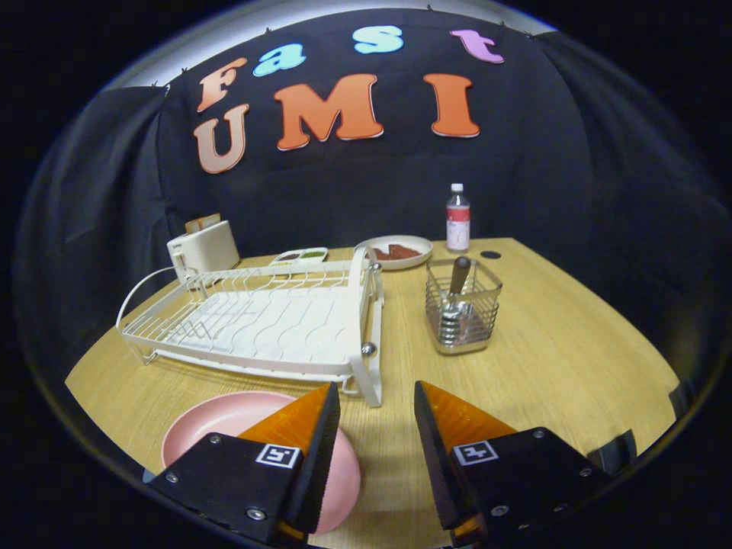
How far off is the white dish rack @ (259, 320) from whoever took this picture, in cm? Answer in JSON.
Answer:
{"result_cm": 36.5}
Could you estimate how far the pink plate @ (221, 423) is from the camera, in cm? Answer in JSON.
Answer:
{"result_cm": 17.5}
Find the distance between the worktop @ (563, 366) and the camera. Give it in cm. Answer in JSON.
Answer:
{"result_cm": 19.2}
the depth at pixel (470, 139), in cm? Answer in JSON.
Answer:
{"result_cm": 58.4}
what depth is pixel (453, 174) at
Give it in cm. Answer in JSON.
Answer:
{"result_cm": 64.9}
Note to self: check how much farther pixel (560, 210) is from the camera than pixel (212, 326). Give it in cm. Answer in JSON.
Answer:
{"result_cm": 25.1}
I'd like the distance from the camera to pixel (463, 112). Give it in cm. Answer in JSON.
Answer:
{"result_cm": 54.4}
